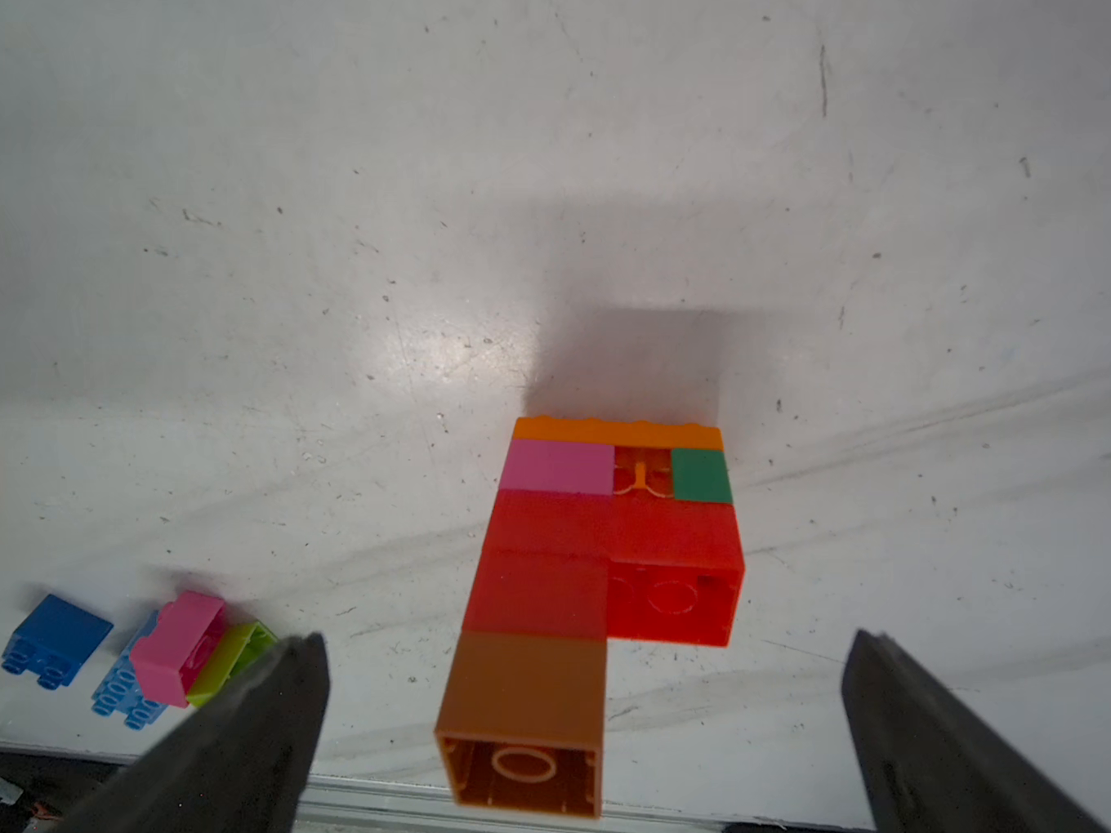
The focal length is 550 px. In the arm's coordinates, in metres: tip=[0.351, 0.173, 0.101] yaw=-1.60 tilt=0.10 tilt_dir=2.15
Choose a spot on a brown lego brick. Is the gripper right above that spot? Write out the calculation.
Brown lego brick: at (521, 720)
Where the gripper would land: (613, 380)
Offset right in the picture ≈ -0.013 m
Offset up in the picture ≈ -0.023 m
Picture right, in the arm's axes = (cos(yaw), sin(yaw)) = (cos(-1.60), sin(-1.60)) = (-0.029, -1.000)
Picture up, in the arm's axes = (-sin(yaw), cos(yaw)) = (1.000, -0.029)
Move = offset right × picture right + offset up × picture up = -0.013 × (-0.029, -1.000) + (-0.023) × (1.000, -0.029) = (-0.023, 0.014) m
Target = tip + move = (0.351, 0.173) + (-0.023, 0.014) = (0.328, 0.187) m
Length of the move = √((-0.023)² + 0.014²) = 0.027 m
Lined up (within 0.02 m)? 0.027 ≥ 0.02, so no
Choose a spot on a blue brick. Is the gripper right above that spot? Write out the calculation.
Blue brick: at (59, 635)
Where the gripper would land: (613, 380)
Offset right in the picture ≈ -0.256 m
Offset up in the picture ≈ -0.144 m
Picture right, in the arm's axes = (cos(yaw), sin(yaw)) = (cos(-1.60), sin(-1.60)) = (-0.029, -1.000)
Picture up, in the arm's axes = (-sin(yaw), cos(yaw)) = (1.000, -0.029)
Move = offset right × picture right + offset up × picture up = -0.256 × (-0.029, -1.000) + (-0.144) × (1.000, -0.029) = (-0.137, 0.260) m
Target = tip + move = (0.351, 0.173) + (-0.137, 0.260) = (0.214, 0.433) m
Length of the move = √((-0.137)² + 0.260²) = 0.294 m
Lined up (within 0.02 m)? 0.294 ≥ 0.02, so no
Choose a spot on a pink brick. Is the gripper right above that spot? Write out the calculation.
Pink brick: at (549, 465)
Where the gripper would land: (613, 380)
Offset right in the picture ≈ -0.018 m
Offset up in the picture ≈ -0.015 m
Picture right, in the arm's axes = (cos(yaw), sin(yaw)) = (cos(-1.60), sin(-1.60)) = (-0.029, -1.000)
Picture up, in the arm's axes = (-sin(yaw), cos(yaw)) = (1.000, -0.029)
Move = offset right × picture right + offset up × picture up = -0.018 × (-0.029, -1.000) + (-0.015) × (1.000, -0.029) = (-0.014, 0.018) m
Target = tip + move = (0.351, 0.173) + (-0.014, 0.018) = (0.337, 0.191) m
Length of the move = √((-0.014)² + 0.018²) = 0.023 m
Lined up (within 0.02 m)? 0.023 ≥ 0.02, so no
